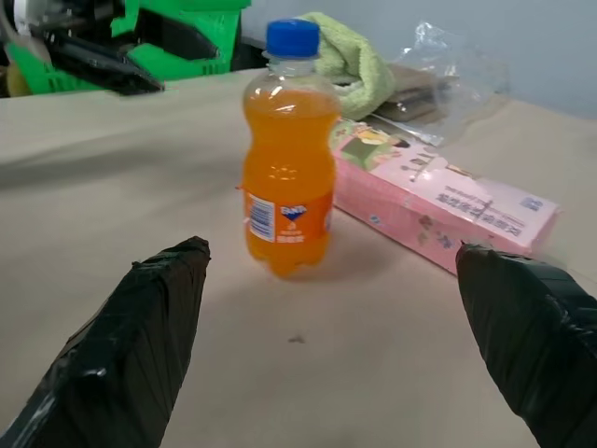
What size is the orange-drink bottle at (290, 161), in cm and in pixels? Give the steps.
True size ≈ 15.8 cm
Edges: (289, 273), (292, 20)
Size in the image = √((292 − 289)² + (273 − 20)²) = 253 px
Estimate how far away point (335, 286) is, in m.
0.251
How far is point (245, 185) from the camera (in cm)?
24.1
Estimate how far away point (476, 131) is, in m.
0.479
